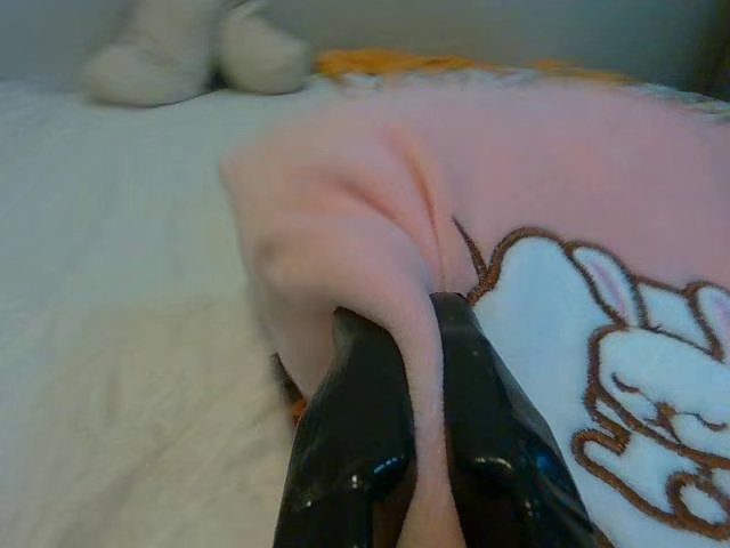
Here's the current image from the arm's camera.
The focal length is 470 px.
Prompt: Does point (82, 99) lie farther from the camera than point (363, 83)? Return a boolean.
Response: false

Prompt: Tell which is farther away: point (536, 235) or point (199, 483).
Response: point (199, 483)

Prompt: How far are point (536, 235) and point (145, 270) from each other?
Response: 47.9 cm

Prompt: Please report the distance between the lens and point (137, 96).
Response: 94.7 cm

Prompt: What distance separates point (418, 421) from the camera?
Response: 6.2 cm

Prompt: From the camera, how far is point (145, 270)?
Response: 51.0 cm

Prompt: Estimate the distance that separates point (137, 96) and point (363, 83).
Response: 50.9 cm

